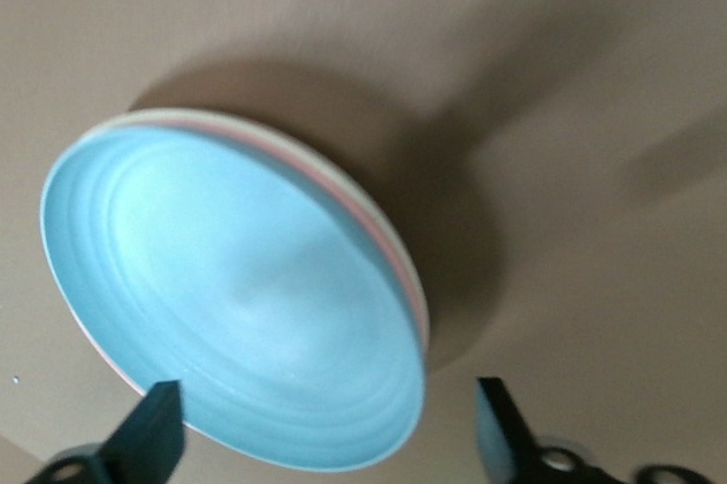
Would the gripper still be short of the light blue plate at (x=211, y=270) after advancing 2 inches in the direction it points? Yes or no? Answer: yes
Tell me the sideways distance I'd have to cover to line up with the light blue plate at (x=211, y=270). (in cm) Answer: 6.6 centimeters to the left
